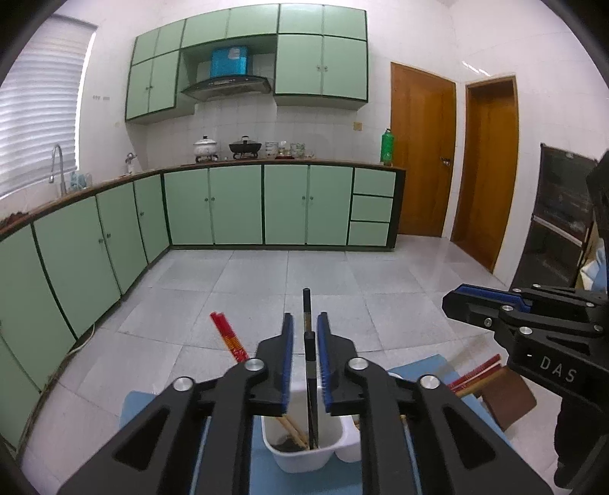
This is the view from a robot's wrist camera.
**How far is point (326, 356) located from point (124, 211) (m)?**
1.72 m.

**Point to a white holder. Answer 'n/a' if you can't see it.**
(305, 453)

